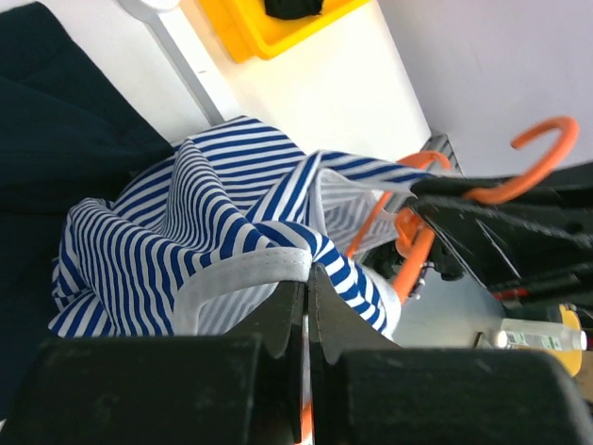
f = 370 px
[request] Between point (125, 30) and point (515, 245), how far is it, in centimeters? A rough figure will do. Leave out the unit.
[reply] 38
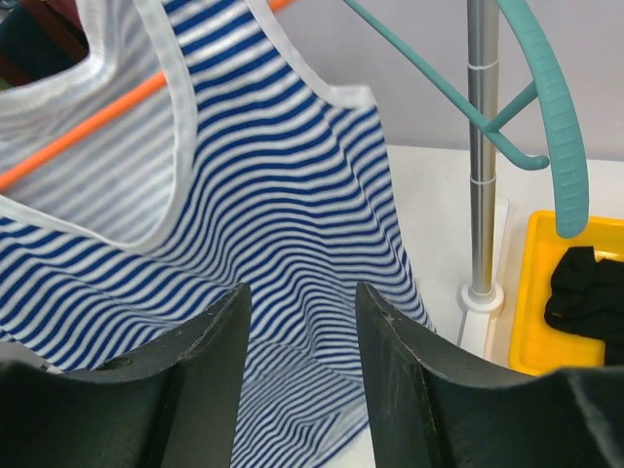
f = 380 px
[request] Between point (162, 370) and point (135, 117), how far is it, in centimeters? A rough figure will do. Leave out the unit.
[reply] 18
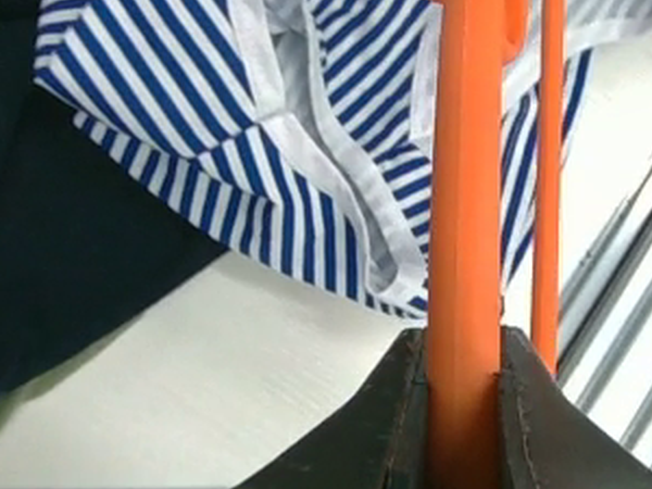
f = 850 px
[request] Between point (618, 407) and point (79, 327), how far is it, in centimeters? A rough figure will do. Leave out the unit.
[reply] 26
